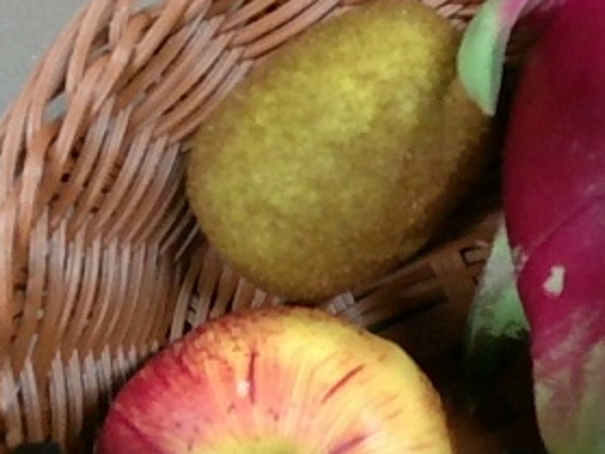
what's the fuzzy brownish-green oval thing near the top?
it looks like a kiwi.
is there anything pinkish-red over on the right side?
yes, on the right edge
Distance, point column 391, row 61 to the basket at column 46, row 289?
7.7 centimeters
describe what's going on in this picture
a brown wicker basket is holding some fruit, seen up close. there's a fuzzy kiwi near the top, a red and yellow apple at the bottom, and what looks like a dragon fruit with green-tipped scales on the right. a bit of plain grey surface shows in the top left corner.
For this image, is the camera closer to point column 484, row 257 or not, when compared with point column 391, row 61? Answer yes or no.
no
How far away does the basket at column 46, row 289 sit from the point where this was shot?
16.0 centimeters
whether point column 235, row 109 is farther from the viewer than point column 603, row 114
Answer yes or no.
yes
